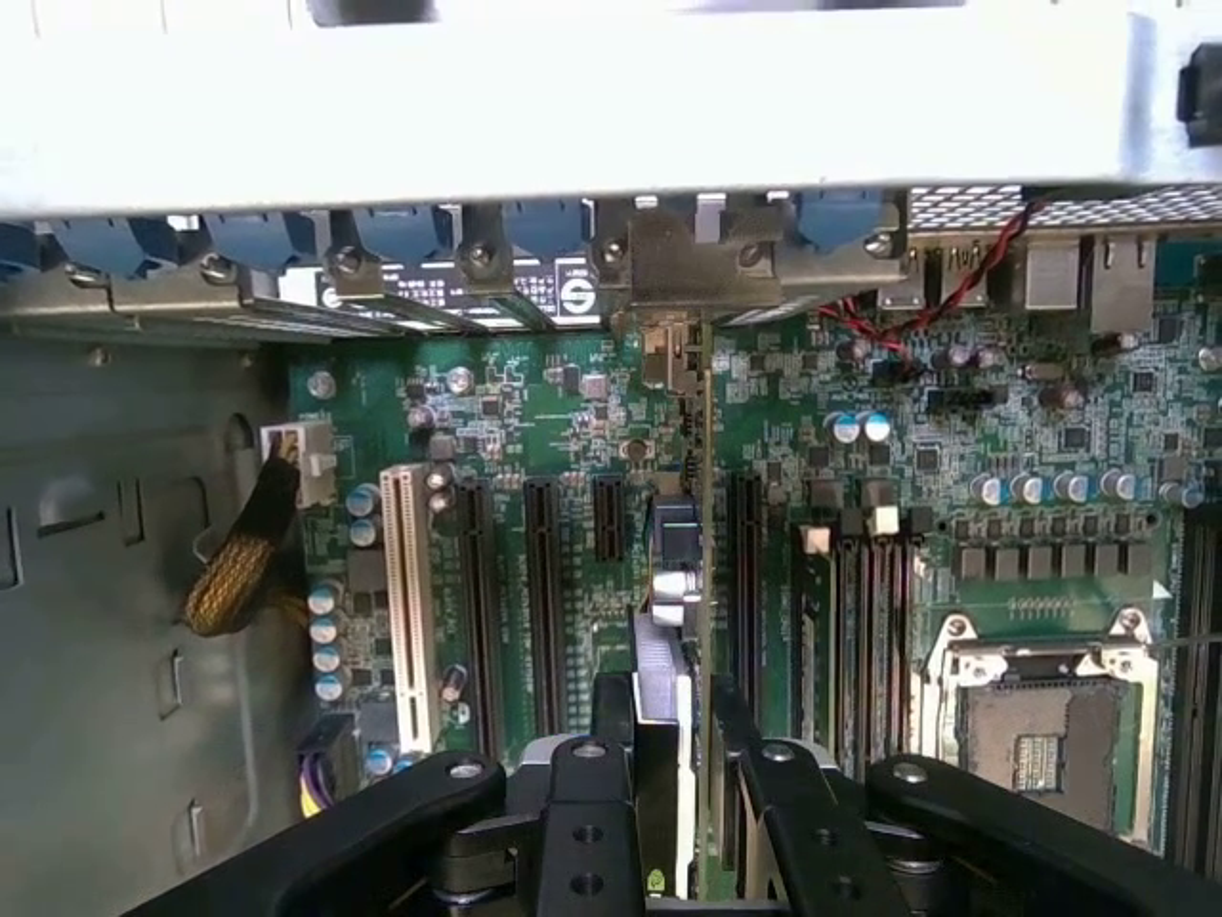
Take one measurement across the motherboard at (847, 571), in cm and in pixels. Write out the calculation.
Physical size: about 27.2 cm
Edges: (311, 616), (1183, 544)
Apparent size = sqrt((1183 - 311)^2 + (616 - 544)^2) = 875 px
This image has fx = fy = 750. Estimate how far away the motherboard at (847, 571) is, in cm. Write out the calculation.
Depth = focal length * physical size / apparent size = 750 * 27.2 / 875 = 23.3 cm
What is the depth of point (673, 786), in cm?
12.6
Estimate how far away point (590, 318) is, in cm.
22.0
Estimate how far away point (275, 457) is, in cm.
18.9
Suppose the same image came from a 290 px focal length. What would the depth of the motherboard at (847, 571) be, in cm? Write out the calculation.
Depth = focal length * physical size / apparent size = 290 * 27.2 / 875 = 9.0 cm
